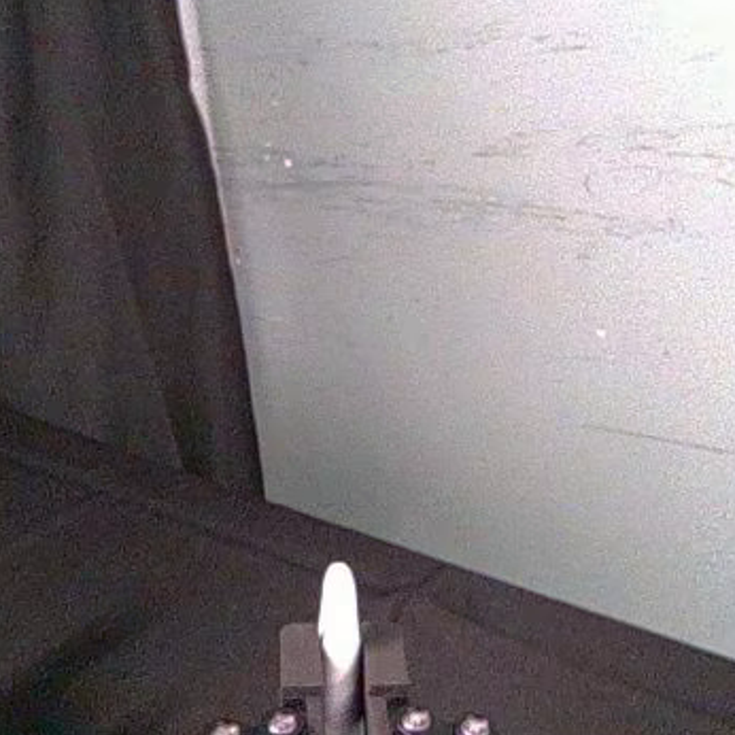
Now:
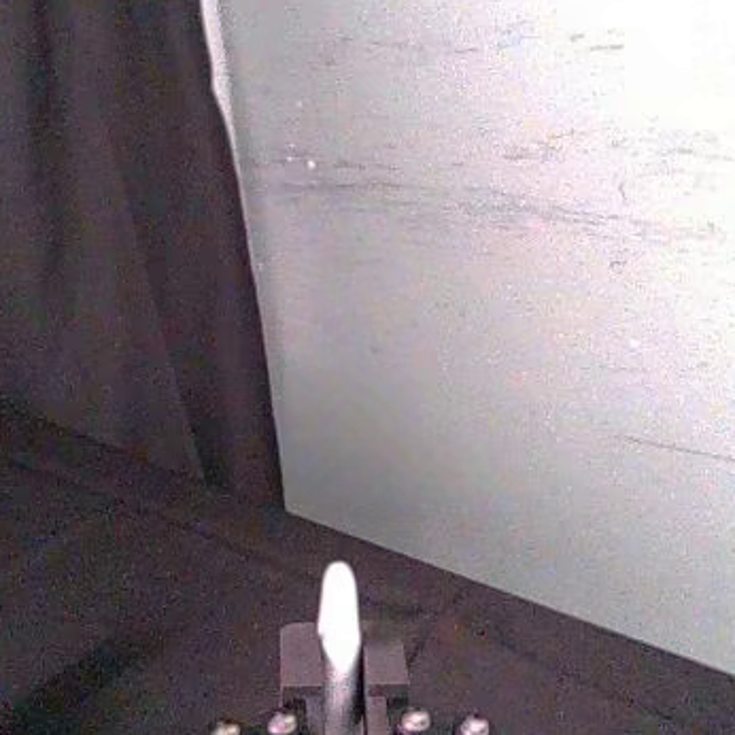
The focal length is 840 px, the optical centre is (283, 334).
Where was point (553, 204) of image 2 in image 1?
[521, 200]
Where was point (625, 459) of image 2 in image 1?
[593, 446]
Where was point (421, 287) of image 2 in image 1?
[396, 281]
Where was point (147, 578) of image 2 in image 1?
[131, 561]
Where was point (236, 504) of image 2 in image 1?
[217, 490]
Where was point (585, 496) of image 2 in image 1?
[554, 482]
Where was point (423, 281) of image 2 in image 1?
[398, 275]
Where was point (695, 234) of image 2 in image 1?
[657, 228]
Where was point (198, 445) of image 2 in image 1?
[178, 438]
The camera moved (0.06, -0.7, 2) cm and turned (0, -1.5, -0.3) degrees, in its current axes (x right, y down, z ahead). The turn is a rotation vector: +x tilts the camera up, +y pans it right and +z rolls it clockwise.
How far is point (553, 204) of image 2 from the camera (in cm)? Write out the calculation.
Same point in image 1: (521, 200)
Lens distortion: small
Without the rotation = (521, 200) rotated by (0, 1.5, 0.3) degrees = (546, 200)
Disparity in x = 546 - 553 = -7 px, too small to triangulate
Depth by eye: about 70.9 cm
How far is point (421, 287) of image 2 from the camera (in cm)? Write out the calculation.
Same point in image 1: (396, 281)
Lens distortion: small
Without the rotation = (396, 281) rotated by (0, 1.5, 0.3) degrees = (419, 281)
Disparity in y = 281 - 287 = -6 px, too small to triangulate
Depth by eye: about 82.3 cm
